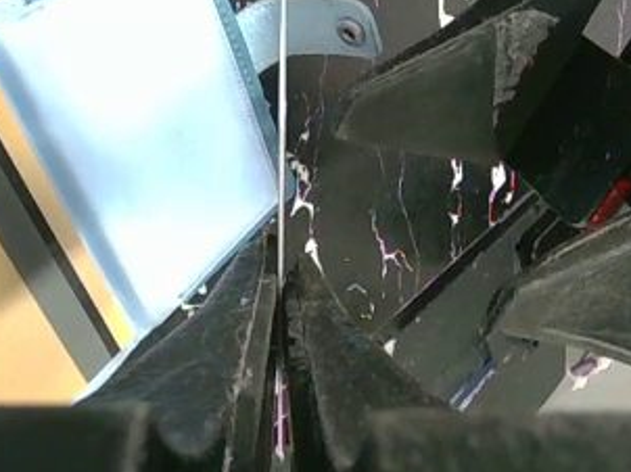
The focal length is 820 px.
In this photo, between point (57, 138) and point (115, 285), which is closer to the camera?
point (57, 138)

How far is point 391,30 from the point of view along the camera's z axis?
31.9cm

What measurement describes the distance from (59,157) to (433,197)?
0.20 m

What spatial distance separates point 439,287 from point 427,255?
0.88 inches

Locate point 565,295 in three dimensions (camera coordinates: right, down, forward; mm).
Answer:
(53, 12, 178)

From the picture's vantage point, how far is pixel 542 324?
182 millimetres

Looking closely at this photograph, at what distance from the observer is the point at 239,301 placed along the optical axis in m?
0.11

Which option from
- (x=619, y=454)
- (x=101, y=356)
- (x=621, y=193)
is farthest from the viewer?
(x=621, y=193)

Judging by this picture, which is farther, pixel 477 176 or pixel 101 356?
pixel 477 176

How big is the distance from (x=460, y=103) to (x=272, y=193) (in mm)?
67

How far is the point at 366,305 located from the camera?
336mm

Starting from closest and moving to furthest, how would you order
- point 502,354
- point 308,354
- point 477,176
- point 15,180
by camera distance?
1. point 308,354
2. point 15,180
3. point 477,176
4. point 502,354

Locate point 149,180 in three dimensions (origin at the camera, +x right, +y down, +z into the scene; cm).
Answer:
(-4.5, -1.5, 22.3)

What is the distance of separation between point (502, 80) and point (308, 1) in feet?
0.21

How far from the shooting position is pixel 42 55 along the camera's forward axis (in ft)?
0.62

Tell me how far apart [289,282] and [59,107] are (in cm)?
9.8

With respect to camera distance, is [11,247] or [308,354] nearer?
[308,354]

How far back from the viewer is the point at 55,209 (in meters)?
0.20

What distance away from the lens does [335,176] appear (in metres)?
0.30

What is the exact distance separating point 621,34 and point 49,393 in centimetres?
44.5

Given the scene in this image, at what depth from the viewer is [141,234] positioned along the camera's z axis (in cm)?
22.4

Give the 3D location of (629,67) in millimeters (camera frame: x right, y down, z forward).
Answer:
(95, -51, 247)

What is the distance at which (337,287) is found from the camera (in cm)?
31.8
